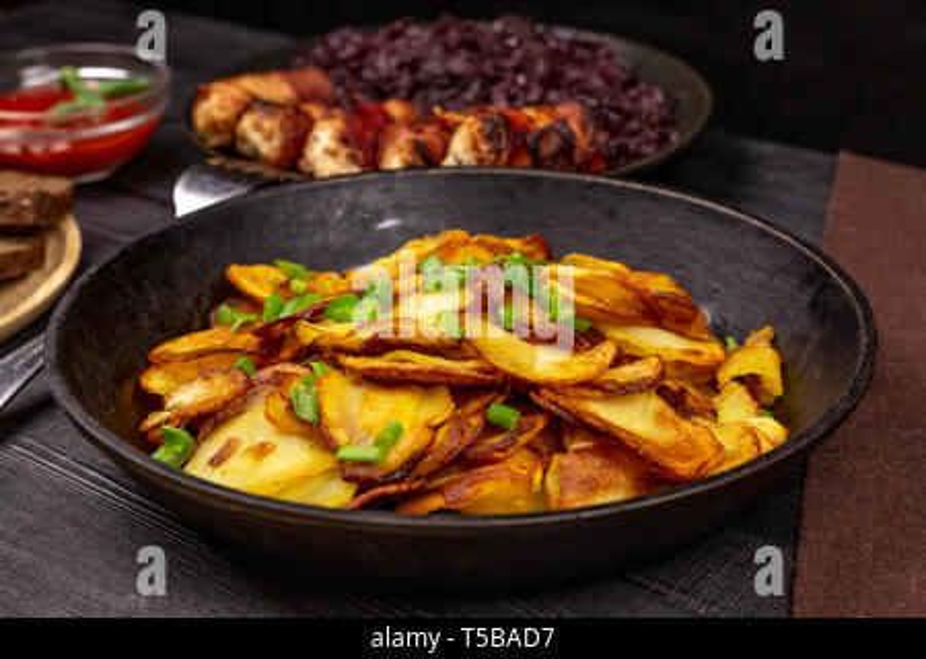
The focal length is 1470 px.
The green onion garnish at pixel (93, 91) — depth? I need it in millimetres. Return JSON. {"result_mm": 683}
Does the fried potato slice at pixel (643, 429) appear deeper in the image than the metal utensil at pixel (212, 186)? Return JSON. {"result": false}
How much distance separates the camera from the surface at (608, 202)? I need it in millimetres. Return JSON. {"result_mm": 504}
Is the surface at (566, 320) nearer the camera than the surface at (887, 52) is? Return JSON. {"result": true}
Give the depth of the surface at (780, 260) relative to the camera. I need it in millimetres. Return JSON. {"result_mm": 463}
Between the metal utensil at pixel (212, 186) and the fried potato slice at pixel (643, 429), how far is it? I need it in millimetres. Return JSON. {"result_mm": 233}
